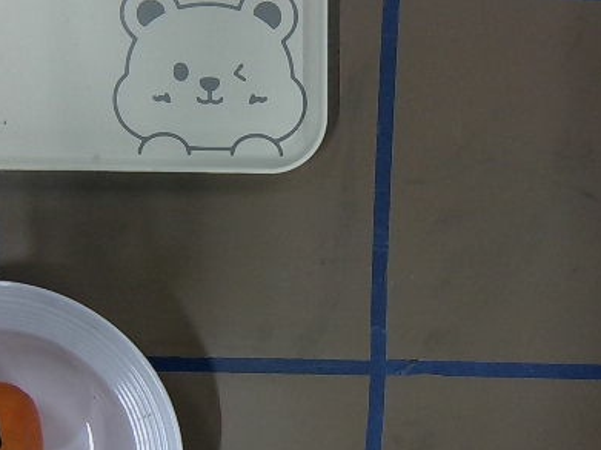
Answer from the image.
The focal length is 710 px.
Find the depth of the point at <65, 372>. Roughly 44.5 centimetres.
What is the depth value of the point at <544, 56>? Around 43.7 centimetres.
Tell me the distance from the viewpoint to the point at <94, 229>. It's roughly 45.2 centimetres from the lens.
What's the length of the vector from the point at <94, 229> to the point at <302, 123>? Somewhere around 14.5 centimetres.
